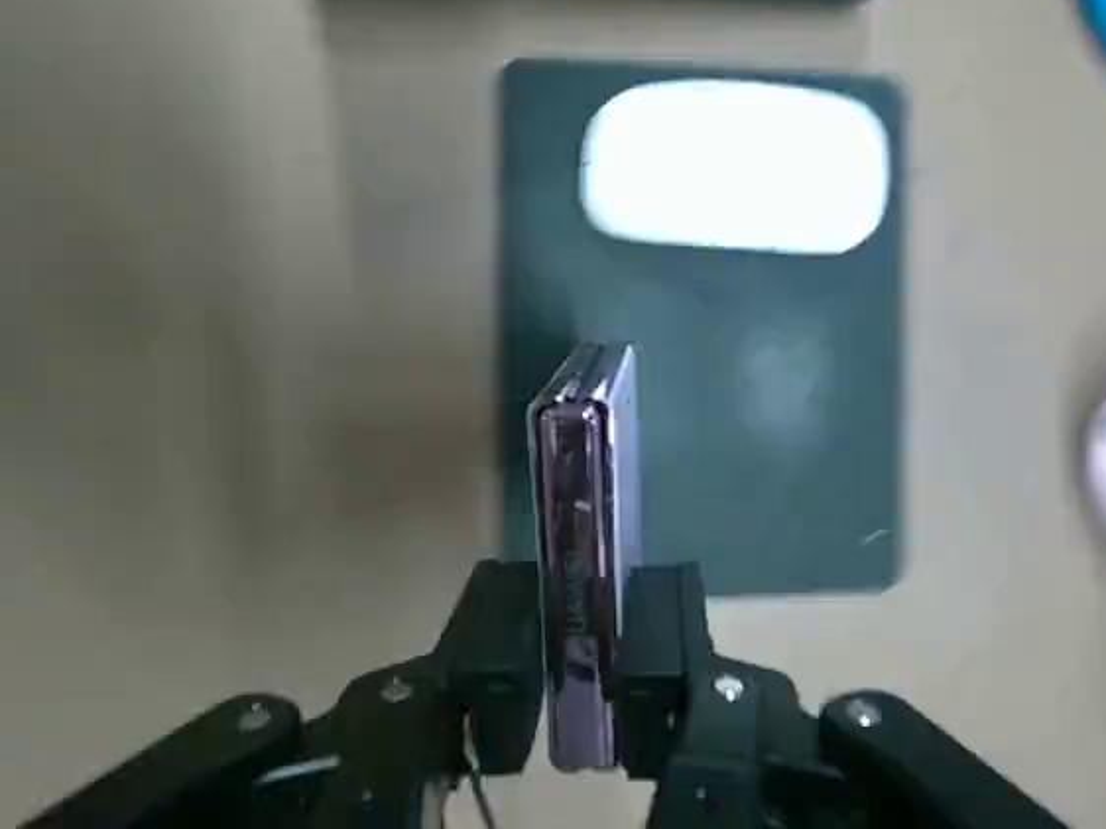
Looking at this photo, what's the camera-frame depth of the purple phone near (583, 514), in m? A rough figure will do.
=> Roughly 0.12 m from the viewpoint.
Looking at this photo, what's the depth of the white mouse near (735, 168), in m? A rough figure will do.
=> Roughly 0.28 m from the viewpoint.
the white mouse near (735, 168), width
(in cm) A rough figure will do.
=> It measures about 6 cm.
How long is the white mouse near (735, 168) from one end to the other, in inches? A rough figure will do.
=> Approximately 5 in.
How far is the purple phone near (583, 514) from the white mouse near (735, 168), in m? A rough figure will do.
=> Estimated: 0.19 m.
